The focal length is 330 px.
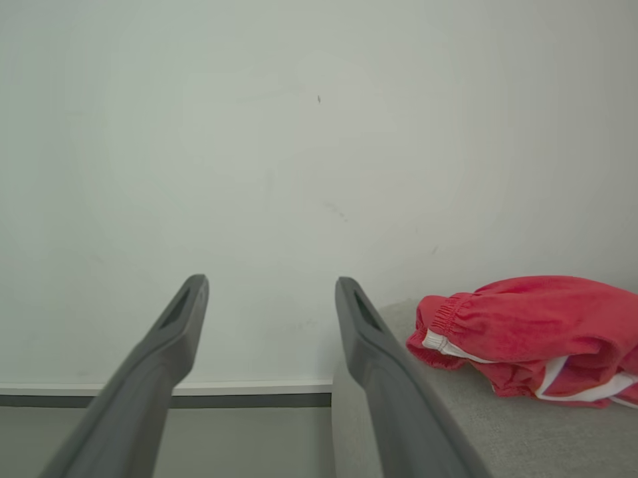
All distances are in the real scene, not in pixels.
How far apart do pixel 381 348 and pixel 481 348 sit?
0.211m

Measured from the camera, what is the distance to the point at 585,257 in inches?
22.91

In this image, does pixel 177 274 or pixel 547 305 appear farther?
pixel 177 274

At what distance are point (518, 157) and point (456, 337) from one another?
0.365m

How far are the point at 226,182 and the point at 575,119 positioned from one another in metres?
0.510

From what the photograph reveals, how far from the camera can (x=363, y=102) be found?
478 millimetres

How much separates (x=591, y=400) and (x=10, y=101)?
2.496 ft

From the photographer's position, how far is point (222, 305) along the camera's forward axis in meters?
0.581

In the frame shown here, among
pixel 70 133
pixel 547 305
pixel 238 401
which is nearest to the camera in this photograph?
pixel 547 305

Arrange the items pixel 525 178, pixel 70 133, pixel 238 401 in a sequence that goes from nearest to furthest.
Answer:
1. pixel 70 133
2. pixel 525 178
3. pixel 238 401

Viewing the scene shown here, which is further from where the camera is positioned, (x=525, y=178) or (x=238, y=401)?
(x=238, y=401)

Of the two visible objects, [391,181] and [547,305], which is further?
[391,181]

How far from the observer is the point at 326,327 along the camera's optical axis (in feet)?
2.009

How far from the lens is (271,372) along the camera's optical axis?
2.115 ft

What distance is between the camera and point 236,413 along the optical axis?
0.653m

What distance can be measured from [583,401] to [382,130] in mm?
384

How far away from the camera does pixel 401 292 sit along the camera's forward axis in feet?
1.946

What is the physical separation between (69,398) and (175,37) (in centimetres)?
76.1

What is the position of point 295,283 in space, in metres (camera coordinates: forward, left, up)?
(0.574, 0.043, -0.079)

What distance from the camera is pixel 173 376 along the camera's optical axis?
0.077 m

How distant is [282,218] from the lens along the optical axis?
1.738 feet

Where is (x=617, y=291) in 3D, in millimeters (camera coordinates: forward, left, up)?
(237, -203, -36)

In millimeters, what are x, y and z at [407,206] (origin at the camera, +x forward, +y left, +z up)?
(536, -137, 50)
